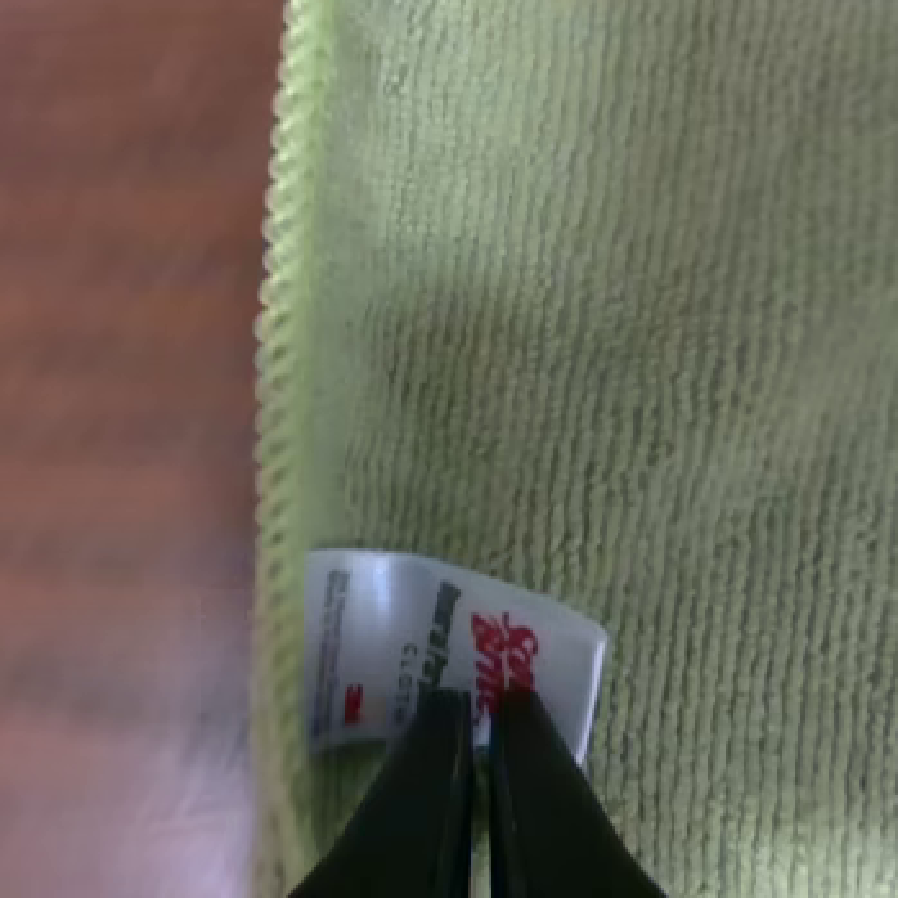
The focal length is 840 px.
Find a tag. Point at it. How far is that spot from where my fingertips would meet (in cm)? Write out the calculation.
Where the fingertips would meet: at (466, 731), depth ≈ 9.5 cm
Tag: at (420, 626), depth ≈ 9.0 cm
Ahead = object depth - fingertip depth = 9.0 - 9.5 = -0.5 cm
Right of the fingertips ≈ -0.5 cm
Down from the fingertips ≈ -1.3 cm
Straight-line distance = √(ahead² + right² + down²) = √((-0.5)² + (-0.5)² + (-1.3)²) = 1.5 cm
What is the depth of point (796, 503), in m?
0.093
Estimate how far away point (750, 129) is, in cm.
8.9
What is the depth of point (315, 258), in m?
0.092
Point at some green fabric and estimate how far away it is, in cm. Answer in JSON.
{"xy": [780, 294], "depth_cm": 9.0}
